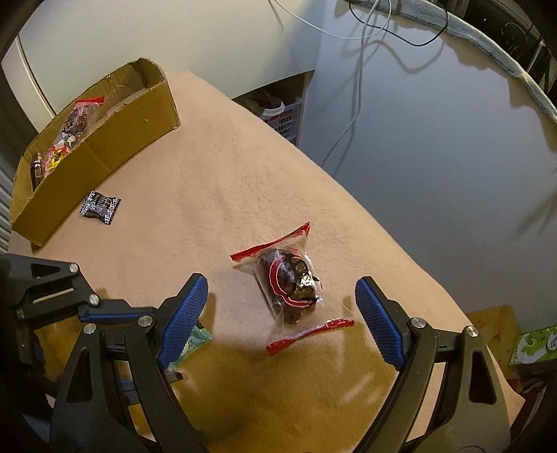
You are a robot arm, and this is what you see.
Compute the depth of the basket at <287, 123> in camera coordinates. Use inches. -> 27.3 inches, roughly.
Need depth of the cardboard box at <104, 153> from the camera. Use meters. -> 0.158 meters or so.
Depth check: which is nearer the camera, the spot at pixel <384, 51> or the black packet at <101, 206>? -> The black packet at <101, 206> sits closer.
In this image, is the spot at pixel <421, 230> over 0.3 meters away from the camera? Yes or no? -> Yes
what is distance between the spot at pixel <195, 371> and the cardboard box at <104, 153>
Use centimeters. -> I get 21.5 centimeters.
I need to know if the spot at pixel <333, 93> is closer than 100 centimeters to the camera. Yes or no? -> Yes
